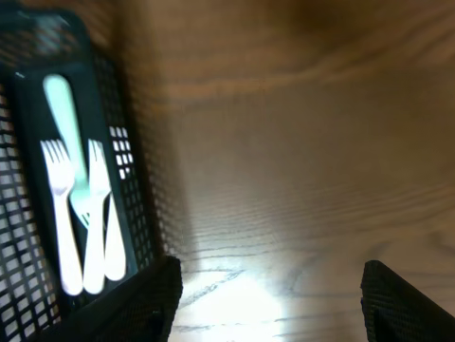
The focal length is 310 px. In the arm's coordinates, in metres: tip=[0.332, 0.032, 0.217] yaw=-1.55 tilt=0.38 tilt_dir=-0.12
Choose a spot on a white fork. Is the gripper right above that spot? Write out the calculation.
White fork: at (60, 170)
Where the gripper would land: (258, 190)
Error right in the picture ≈ -0.195 m
Error up in the picture ≈ 0.022 m
Picture right, in the arm's axes = (cos(yaw), sin(yaw)) = (cos(-1.55), sin(-1.55)) = (0.021, -1.000)
Picture up, in the arm's axes = (-sin(yaw), cos(yaw)) = (1.000, 0.021)
Move = error right × picture right + error up × picture up = -0.195 × (0.021, -1.000) + 0.022 × (1.000, 0.021) = (0.018, 0.195) m
Goal = tip + move = (0.332, 0.032) + (0.018, 0.195) = (0.350, 0.227) m
Distance to move = √(0.018² + 0.195²) = 0.196 m
Lined up (within 0.02 m)? 0.196 ≥ 0.02, so no
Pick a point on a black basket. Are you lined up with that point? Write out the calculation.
Black basket: at (28, 43)
Where the gripper would land: (258, 190)
Error right in the picture ≈ -0.191 m
Error up in the picture ≈ 0.130 m
Picture right, in the arm's axes = (cos(yaw), sin(yaw)) = (cos(-1.55), sin(-1.55)) = (0.021, -1.000)
Picture up, in the arm's axes = (-sin(yaw), cos(yaw)) = (1.000, 0.021)
Move = error right × picture right + error up × picture up = -0.191 × (0.021, -1.000) + 0.130 × (1.000, 0.021) = (0.126, 0.194) m
Goal = tip + move = (0.332, 0.032) + (0.126, 0.194) = (0.458, 0.226) m
Distance to move = √(0.126² + 0.194²) = 0.231 m
Lined up (within 0.02 m)? 0.231 ≥ 0.02, so no
